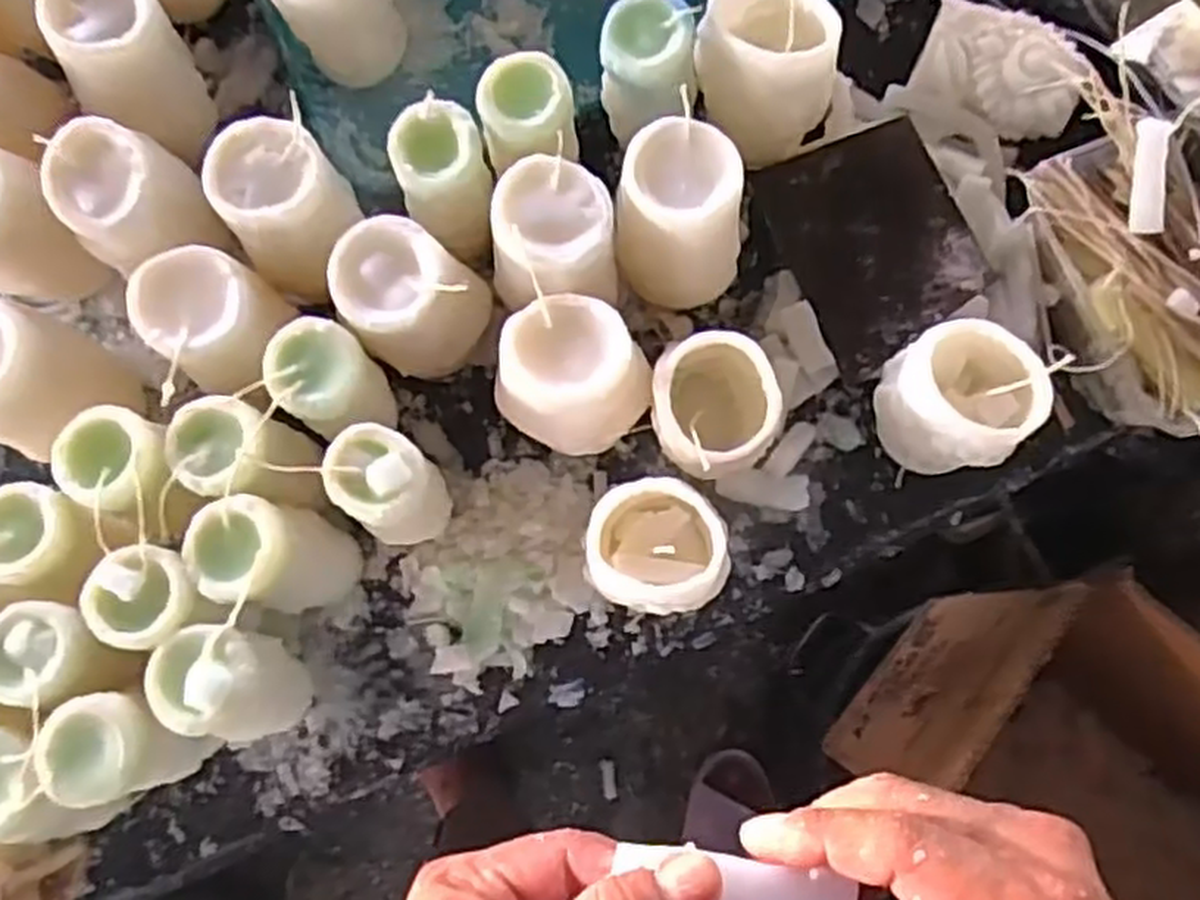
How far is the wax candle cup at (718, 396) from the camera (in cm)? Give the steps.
Endpoints: (716, 330), (716, 479)
Real size ~ 8.3 cm
Size in the image = 479 - 330 = 149 px
Focal length ~ 940 px
Depth = focal length * real size / size in the image = 940 * 8.3 / 149 = 52.4 cm
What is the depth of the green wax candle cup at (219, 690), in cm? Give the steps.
Endpoints: (144, 683), (312, 683)
Real size ~ 8.8 cm
Size in the image = 312 - 144 = 168 px
Depth = focal length * real size / size in the image = 940 * 8.8 / 168 = 49.2 cm
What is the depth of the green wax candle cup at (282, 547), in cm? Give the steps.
Endpoints: (183, 541), (363, 567)
Real size ~ 9.8 cm
Size in the image = sqrt((363 - 183)**2 + (567 - 541)**2) = 182 px
Depth = focal length * real size / size in the image = 940 * 9.8 / 182 = 50.6 cm
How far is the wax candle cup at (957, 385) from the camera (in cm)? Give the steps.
Endpoints: (872, 399), (1054, 399)
Real size ~ 10.1 cm
Size in the image = 1054 - 872 = 182 px
Depth = focal length * real size / size in the image = 940 * 10.1 / 182 = 52.2 cm
